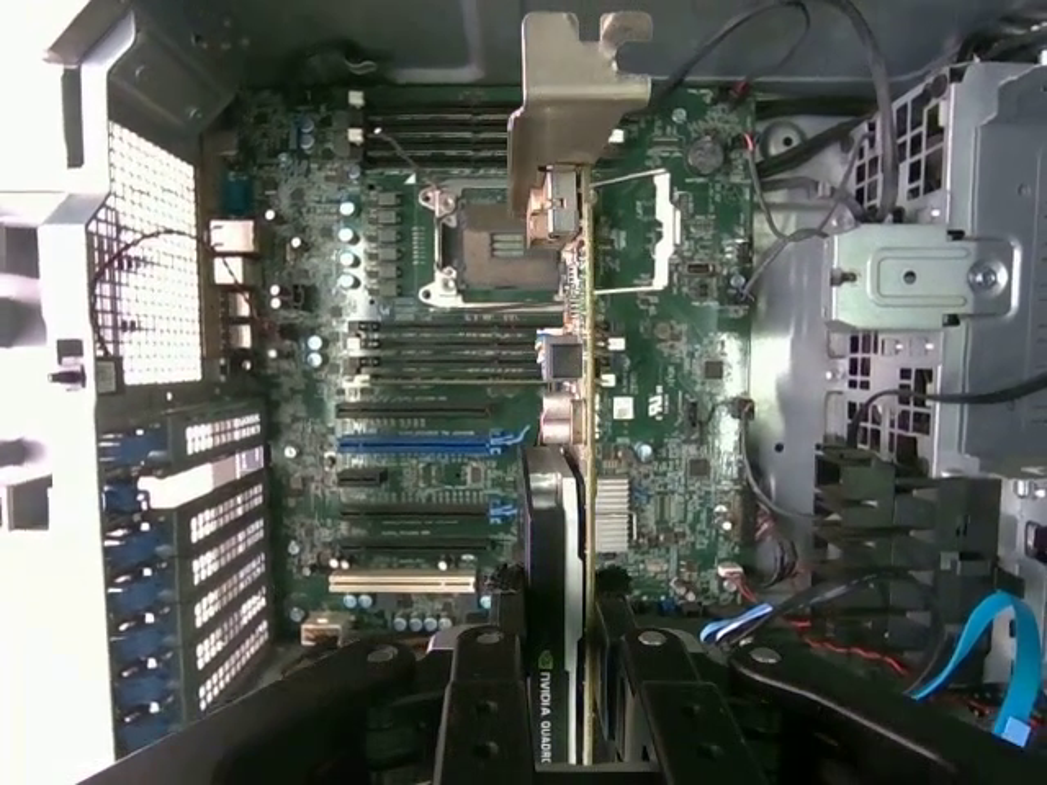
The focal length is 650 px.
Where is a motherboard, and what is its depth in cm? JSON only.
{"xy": [427, 350], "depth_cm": 37.7}
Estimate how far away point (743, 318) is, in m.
0.378
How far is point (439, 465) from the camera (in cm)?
38.4
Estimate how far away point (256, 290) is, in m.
0.369
